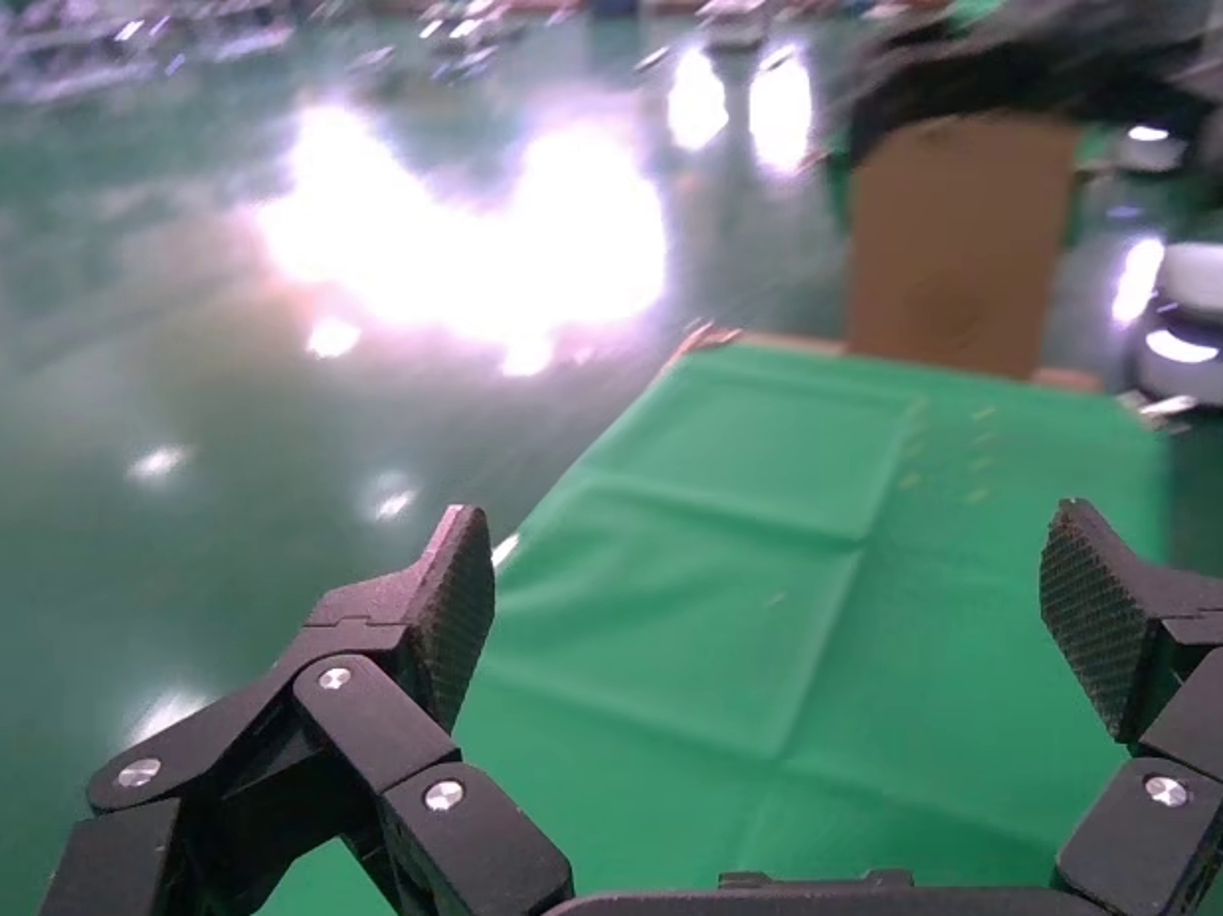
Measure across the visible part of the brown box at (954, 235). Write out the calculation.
Physical span ~ 36.7 cm
Edges: (851, 220), (1060, 252)
Apparent span = sqrt((1060 - 851)**2 + (252 - 220)**2) = 211 px
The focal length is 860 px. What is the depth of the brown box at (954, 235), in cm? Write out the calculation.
Distance = focal length * physical span / apparent span = 860 * 36.7 / 211 = 149.6 cm
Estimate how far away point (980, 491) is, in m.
0.898
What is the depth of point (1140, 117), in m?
0.298
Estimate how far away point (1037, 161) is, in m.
1.412
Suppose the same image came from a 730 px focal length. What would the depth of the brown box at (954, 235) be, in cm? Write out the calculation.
Distance = focal length * physical span / apparent span = 730 * 36.7 / 211 = 127.0 cm
